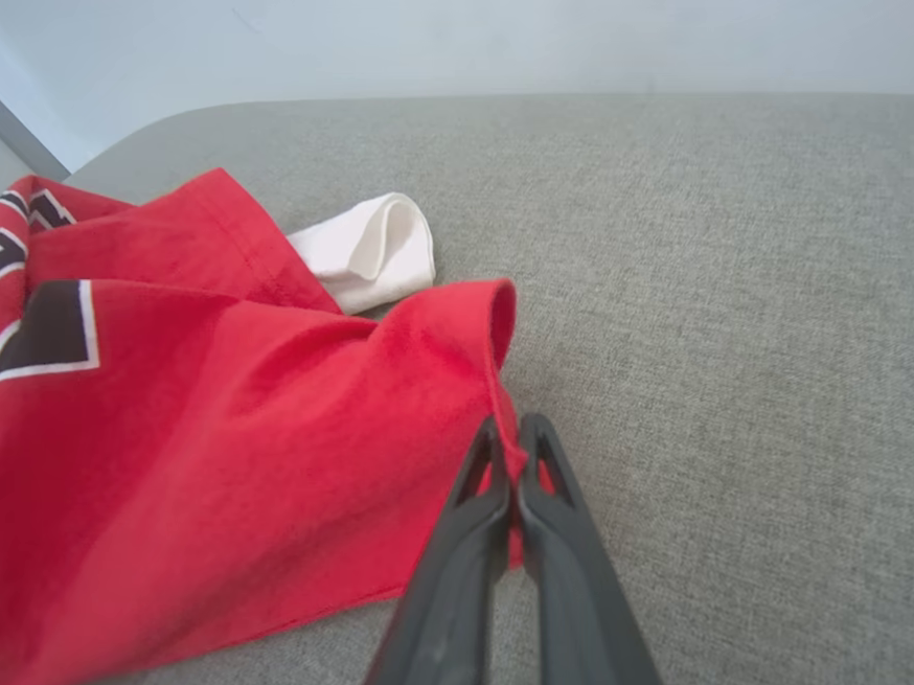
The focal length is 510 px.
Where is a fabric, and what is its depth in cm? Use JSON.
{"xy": [363, 249], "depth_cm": 18.0}
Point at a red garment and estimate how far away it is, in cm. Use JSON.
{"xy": [159, 489], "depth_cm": 13.2}
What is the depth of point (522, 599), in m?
0.125
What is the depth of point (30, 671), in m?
0.130
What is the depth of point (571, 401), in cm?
15.2
